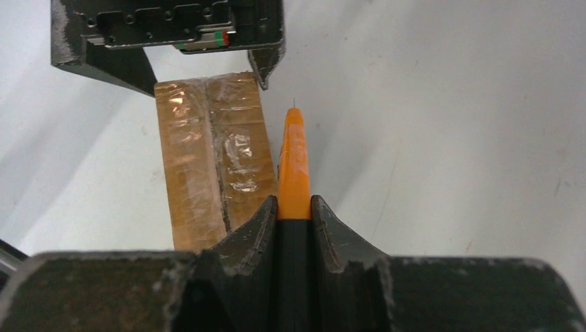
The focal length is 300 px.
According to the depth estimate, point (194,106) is 220 mm from the camera.
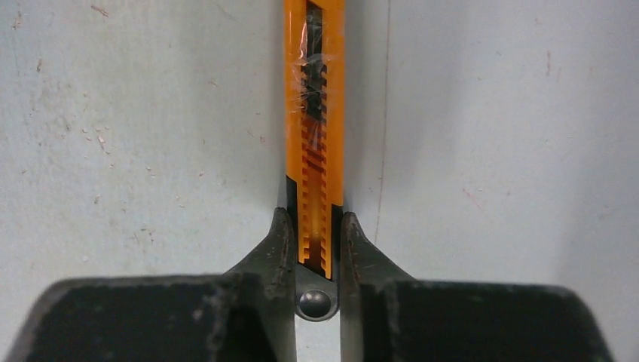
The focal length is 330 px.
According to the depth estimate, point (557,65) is 136 mm from the camera.
